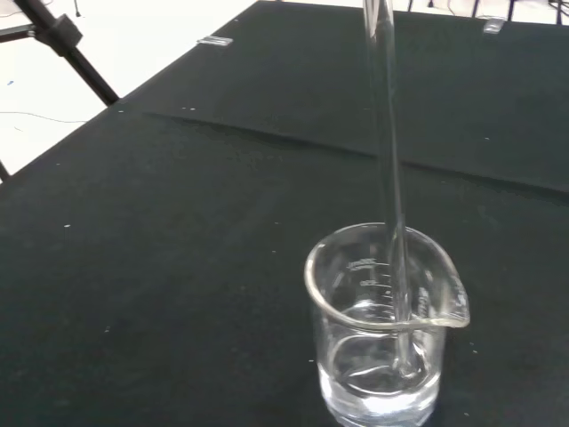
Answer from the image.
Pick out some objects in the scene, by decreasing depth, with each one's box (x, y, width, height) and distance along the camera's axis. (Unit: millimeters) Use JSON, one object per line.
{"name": "black tripod", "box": [0, 0, 119, 181], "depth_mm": 573}
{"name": "clear glass beaker", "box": [305, 223, 164, 204], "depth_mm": 297}

